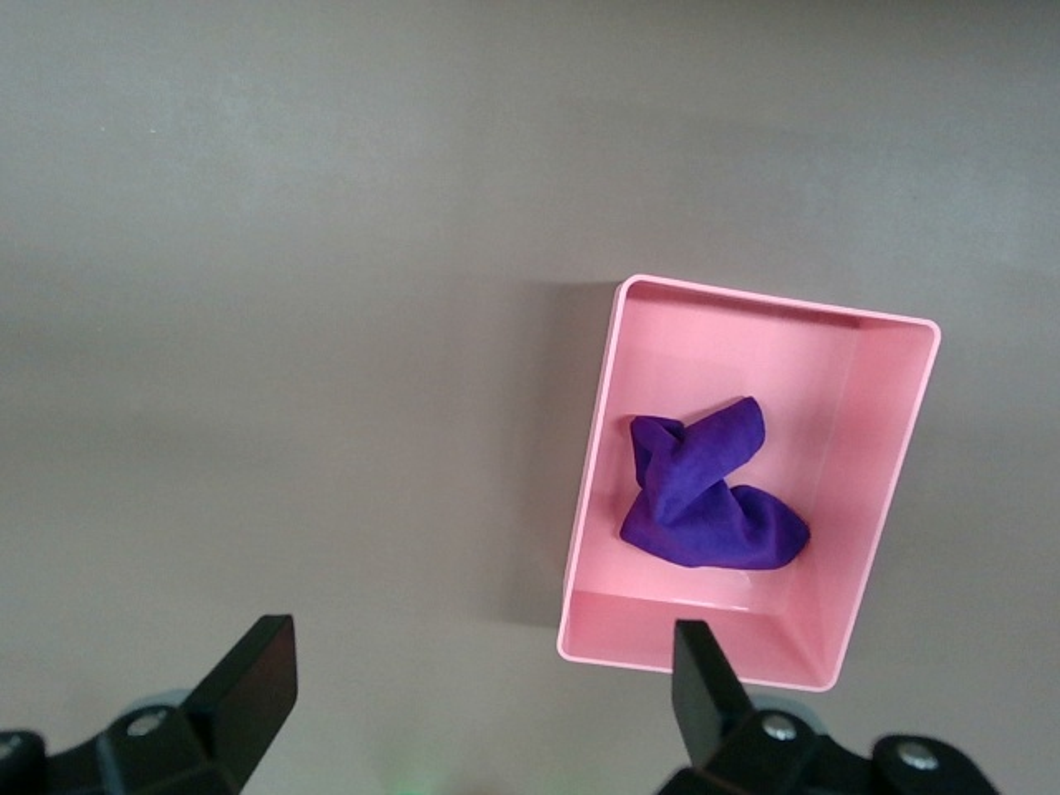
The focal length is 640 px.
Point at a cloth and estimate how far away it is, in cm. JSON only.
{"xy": [709, 499], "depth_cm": 56.4}
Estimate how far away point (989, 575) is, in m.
0.625
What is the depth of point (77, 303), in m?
0.566
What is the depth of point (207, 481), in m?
0.605
